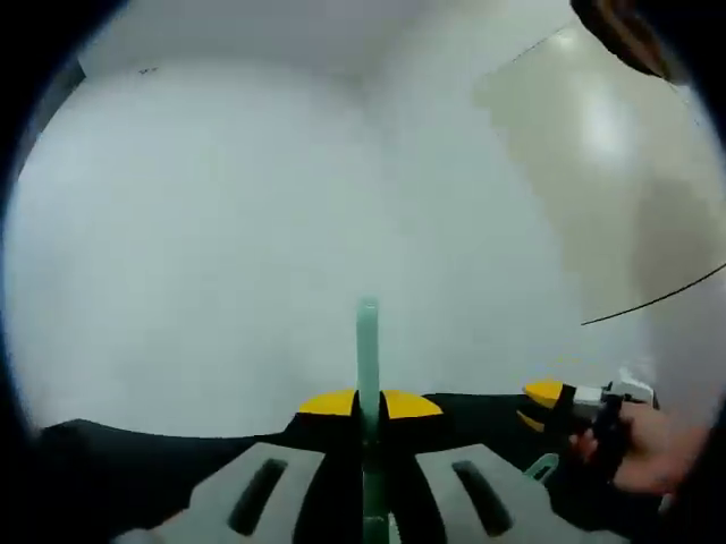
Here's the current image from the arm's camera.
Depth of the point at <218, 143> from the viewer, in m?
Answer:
Roughly 0.600 meters from the viewpoint.
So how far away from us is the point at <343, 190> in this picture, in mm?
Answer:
About 813 millimeters from the camera.
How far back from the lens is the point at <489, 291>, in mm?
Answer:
The camera is 593 millimeters from the point at <489, 291>.
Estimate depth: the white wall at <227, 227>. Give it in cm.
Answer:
The white wall at <227, 227> sits about 57.6 centimeters away.
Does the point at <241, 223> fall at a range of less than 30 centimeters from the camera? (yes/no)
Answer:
no
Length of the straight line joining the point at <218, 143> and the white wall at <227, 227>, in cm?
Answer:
They're about 34.1 centimeters apart.
